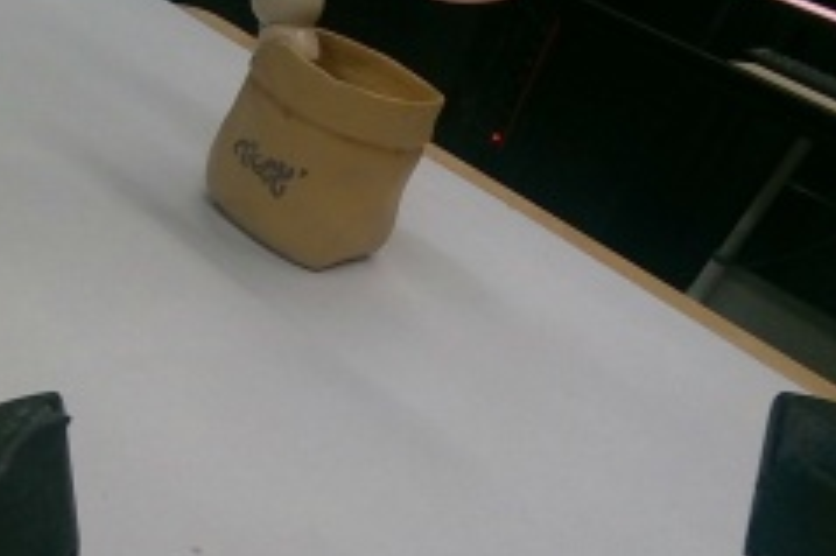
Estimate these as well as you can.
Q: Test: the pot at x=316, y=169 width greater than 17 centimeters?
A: no
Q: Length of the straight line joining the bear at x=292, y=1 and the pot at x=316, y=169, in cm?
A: 6.1 centimeters
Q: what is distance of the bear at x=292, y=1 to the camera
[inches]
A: 11.1 inches
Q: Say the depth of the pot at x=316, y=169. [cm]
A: 29.3 centimeters
